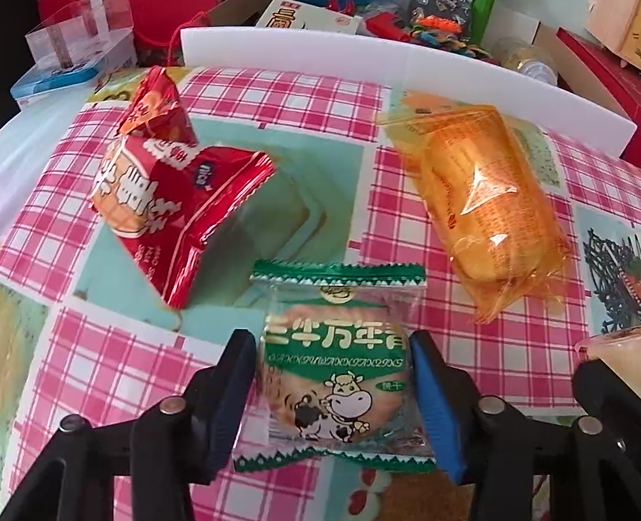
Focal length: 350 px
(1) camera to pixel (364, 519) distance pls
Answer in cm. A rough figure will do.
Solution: Looks like 10 centimetres.
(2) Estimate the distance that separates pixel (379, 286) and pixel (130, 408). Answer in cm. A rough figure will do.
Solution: I get 10 centimetres.
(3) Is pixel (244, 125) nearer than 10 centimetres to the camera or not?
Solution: No.
